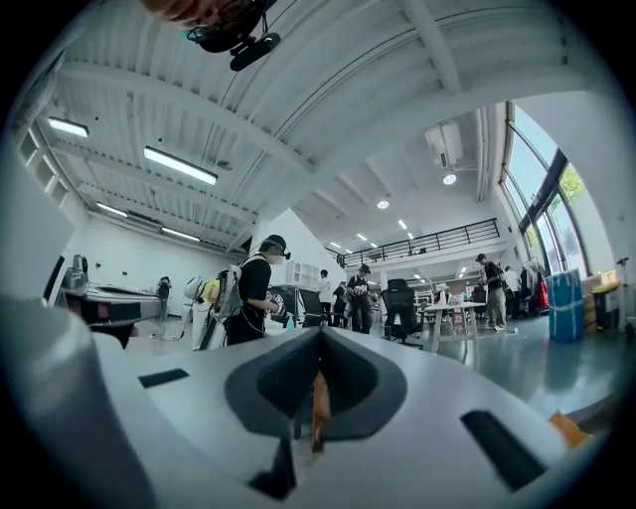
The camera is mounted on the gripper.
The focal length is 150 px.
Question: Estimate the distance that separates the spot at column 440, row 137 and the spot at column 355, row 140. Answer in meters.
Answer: About 3.84 metres

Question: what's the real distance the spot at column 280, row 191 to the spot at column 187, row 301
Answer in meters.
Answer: About 5.01 metres

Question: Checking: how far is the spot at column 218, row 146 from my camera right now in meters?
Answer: About 1.56 metres

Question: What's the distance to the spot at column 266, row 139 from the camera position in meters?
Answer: About 1.45 metres

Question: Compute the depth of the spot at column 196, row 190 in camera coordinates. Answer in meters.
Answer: About 2.37 metres

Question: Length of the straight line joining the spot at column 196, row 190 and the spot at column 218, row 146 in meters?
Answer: About 1.38 metres

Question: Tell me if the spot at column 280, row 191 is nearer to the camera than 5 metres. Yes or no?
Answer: Yes

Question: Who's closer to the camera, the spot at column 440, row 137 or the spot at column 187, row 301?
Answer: The spot at column 440, row 137

